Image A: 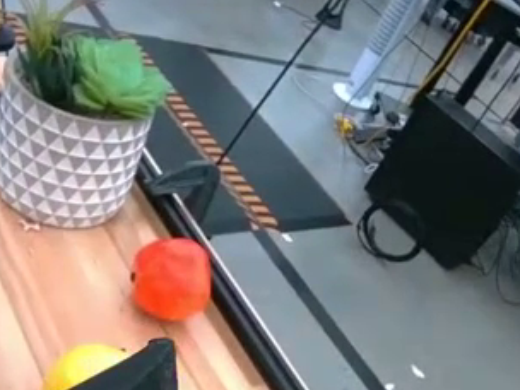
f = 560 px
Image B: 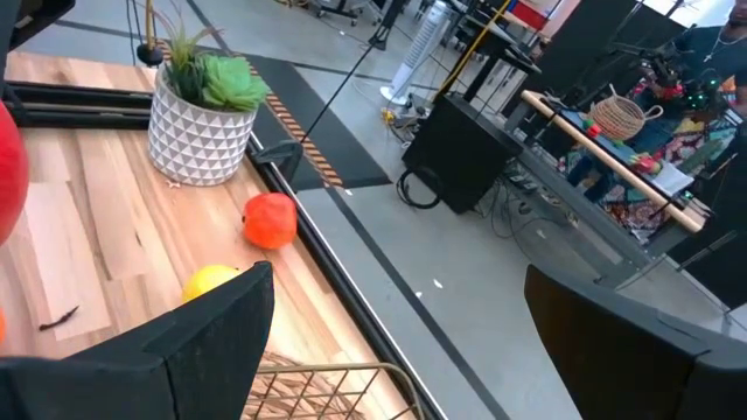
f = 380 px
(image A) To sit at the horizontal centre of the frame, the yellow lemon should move right.
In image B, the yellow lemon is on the left.
